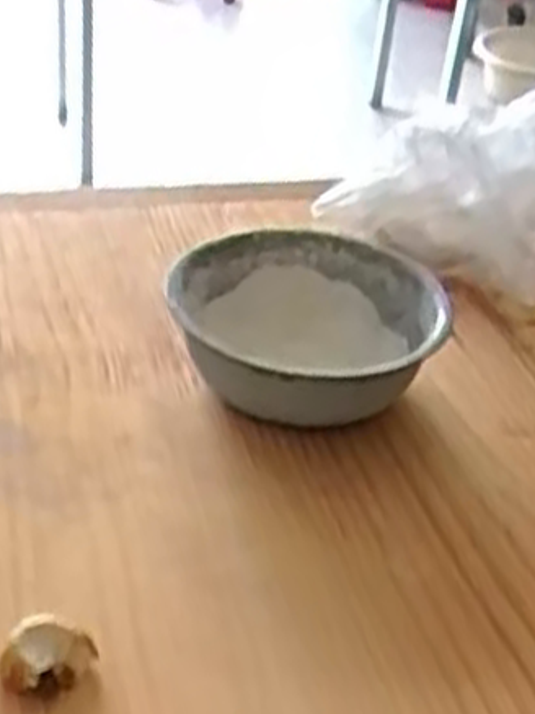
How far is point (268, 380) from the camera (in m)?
1.02
